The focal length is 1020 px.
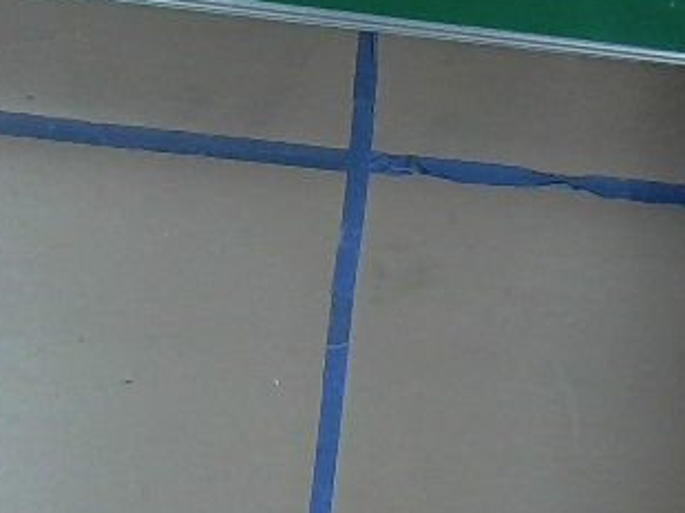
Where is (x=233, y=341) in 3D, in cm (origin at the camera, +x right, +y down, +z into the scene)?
(-5.0, 3.9, 46.8)

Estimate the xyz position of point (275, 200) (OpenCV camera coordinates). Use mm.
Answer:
(-31, -25, 466)

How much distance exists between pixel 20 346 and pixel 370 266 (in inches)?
6.41

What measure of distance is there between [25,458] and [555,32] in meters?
0.296

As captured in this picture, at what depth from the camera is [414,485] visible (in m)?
0.478

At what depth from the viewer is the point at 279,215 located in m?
0.466

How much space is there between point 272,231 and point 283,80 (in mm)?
67

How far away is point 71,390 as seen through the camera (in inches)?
18.22

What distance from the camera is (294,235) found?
1.533ft

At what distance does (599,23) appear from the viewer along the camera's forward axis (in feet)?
1.323

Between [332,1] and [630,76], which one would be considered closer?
[332,1]

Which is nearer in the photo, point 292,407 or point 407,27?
point 407,27

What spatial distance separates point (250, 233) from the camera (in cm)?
46.6

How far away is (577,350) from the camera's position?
0.481 metres

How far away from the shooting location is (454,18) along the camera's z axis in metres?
0.397

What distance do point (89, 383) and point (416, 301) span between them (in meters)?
0.155

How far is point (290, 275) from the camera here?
1.536 feet

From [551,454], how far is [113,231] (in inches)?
9.03

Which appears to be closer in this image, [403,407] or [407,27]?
[407,27]

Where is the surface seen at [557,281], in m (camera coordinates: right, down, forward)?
(0.100, 0.012, 0.478)

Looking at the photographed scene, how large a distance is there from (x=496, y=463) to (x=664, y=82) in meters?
0.193
